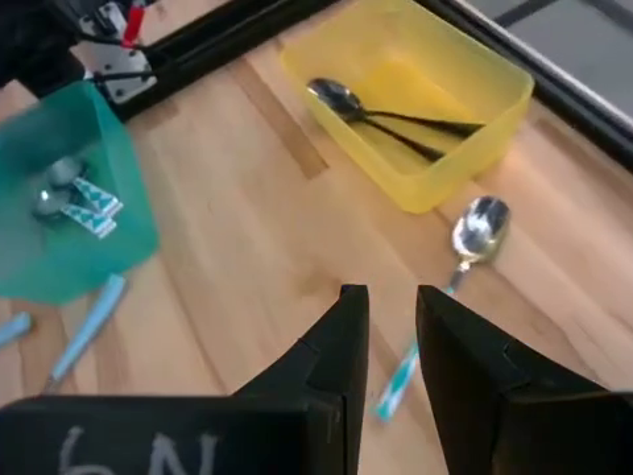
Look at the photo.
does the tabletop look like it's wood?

yes, the tabletop has a wood-grain look.

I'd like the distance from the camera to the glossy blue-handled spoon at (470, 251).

about 31.3 centimetres

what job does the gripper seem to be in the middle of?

it looks like it's sorting spoons into bins.

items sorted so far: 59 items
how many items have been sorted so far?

59 items have been sorted so far.

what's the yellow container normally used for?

it's normally used for holding small items.

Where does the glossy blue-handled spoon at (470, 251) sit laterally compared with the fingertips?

6.9 centimetres to the right

